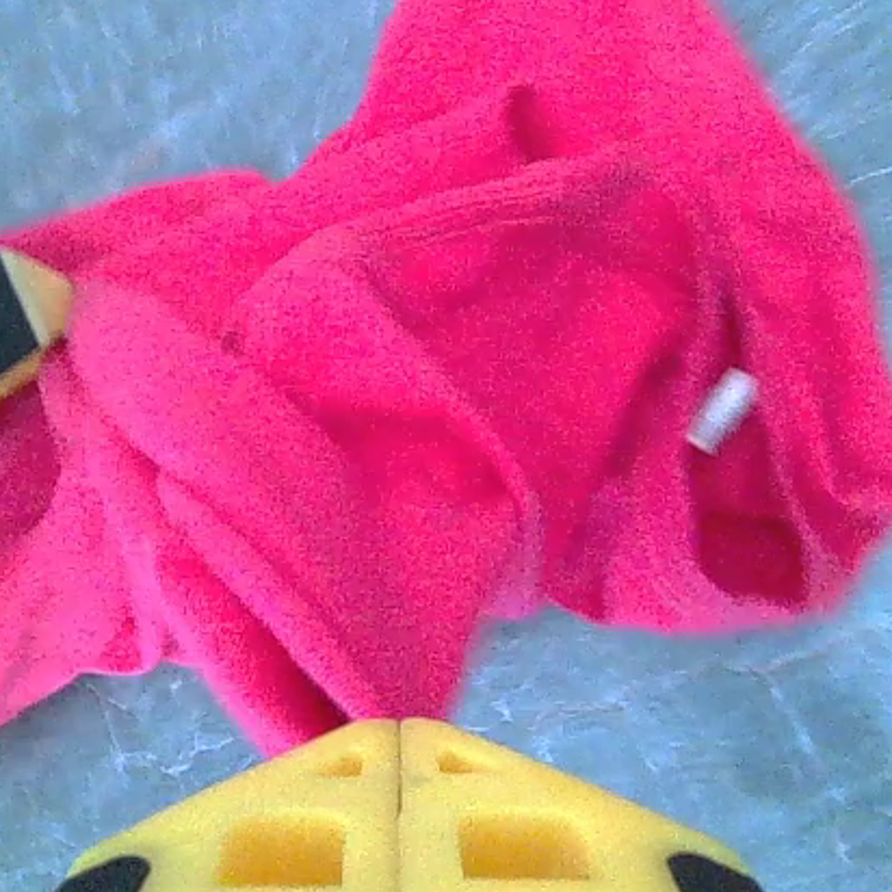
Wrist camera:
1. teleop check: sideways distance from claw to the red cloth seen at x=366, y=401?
left by 1.0 centimeters
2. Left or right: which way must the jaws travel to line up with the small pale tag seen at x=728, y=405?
right
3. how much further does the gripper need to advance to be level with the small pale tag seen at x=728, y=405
around 15.1 centimeters
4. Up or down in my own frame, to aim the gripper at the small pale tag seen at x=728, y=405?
down
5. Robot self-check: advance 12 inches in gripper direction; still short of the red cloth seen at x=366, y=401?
no
